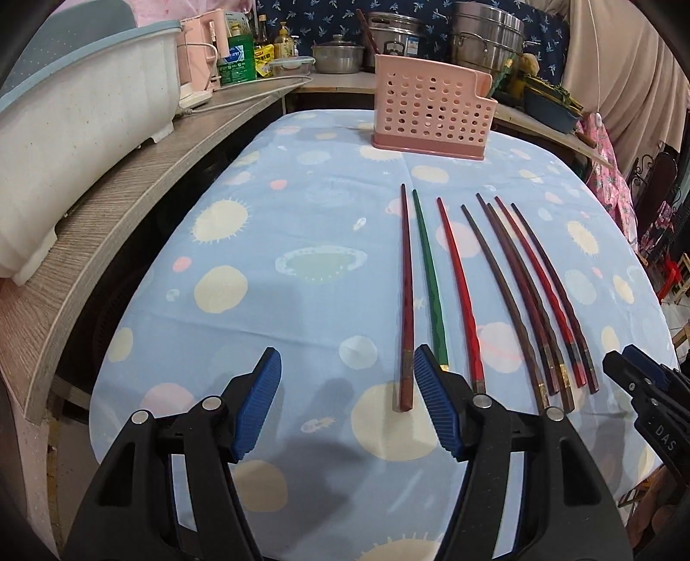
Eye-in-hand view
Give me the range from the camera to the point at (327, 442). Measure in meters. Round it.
About 0.13 m
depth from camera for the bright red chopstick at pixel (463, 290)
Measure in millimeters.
About 195 mm
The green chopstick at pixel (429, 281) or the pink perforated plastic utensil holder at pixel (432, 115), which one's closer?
The green chopstick
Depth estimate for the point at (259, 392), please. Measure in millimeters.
About 89 mm
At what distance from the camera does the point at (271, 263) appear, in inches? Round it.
About 8 in
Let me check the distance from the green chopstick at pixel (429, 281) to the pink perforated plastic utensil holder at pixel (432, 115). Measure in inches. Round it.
About 10 in
